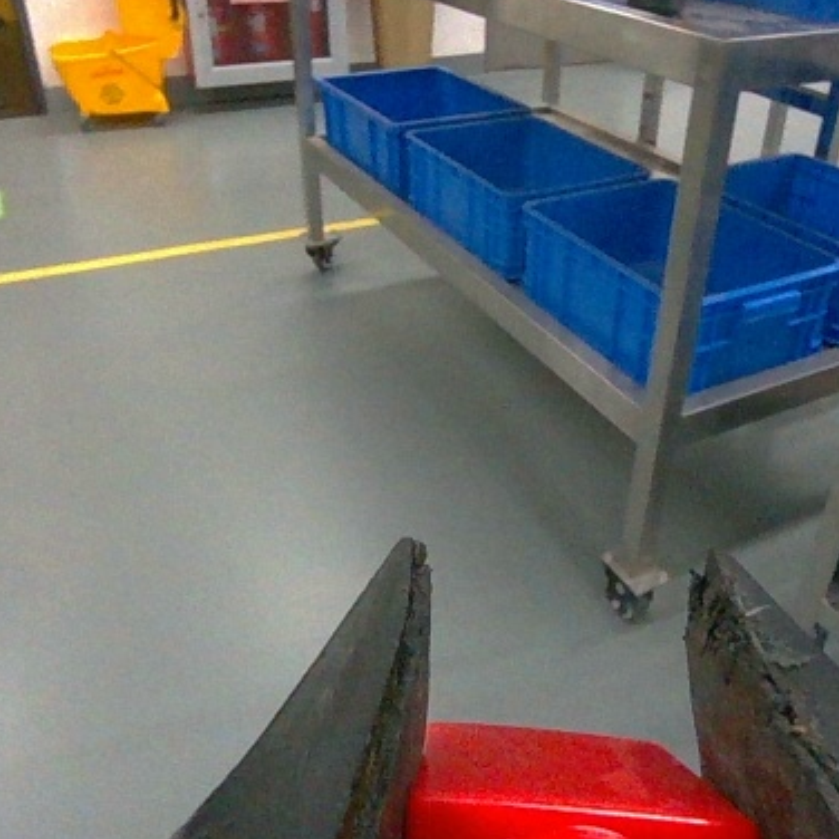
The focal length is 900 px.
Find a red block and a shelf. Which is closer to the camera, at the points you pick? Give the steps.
Red block: pixel (576, 817), depth ≈ 7.5 cm
Shelf: pixel (688, 228), depth ≈ 108.4 cm
Compare the depths: 7.5 < 108.4
Closer: red block
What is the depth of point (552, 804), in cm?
7.6
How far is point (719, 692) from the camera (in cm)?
9.0
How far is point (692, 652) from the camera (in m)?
0.096
